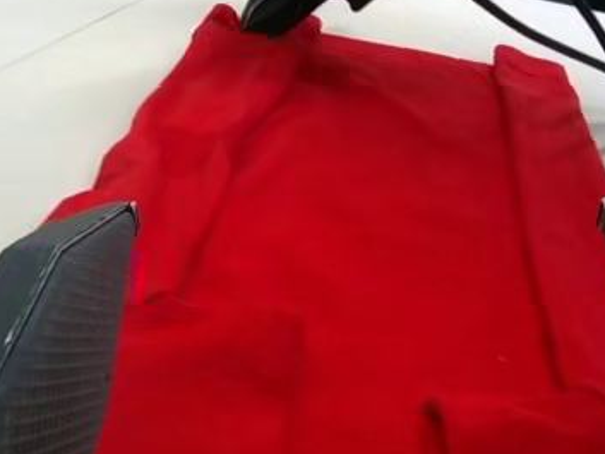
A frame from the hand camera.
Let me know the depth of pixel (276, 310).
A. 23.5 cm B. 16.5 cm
A
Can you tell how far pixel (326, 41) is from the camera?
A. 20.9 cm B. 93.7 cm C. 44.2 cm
C
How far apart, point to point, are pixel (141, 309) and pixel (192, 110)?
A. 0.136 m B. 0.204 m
A
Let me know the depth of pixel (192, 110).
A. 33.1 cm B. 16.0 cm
A
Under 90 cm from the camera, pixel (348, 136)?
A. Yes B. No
A
